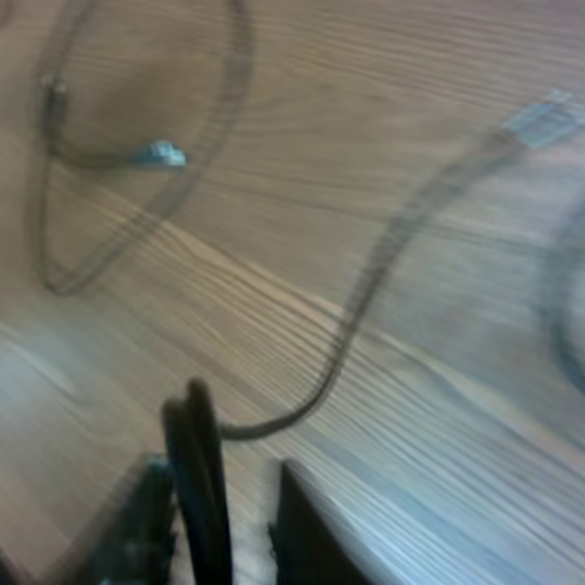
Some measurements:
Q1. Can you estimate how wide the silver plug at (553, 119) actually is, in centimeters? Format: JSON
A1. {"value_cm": 2.0}

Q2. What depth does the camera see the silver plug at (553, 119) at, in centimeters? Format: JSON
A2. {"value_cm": 25.5}

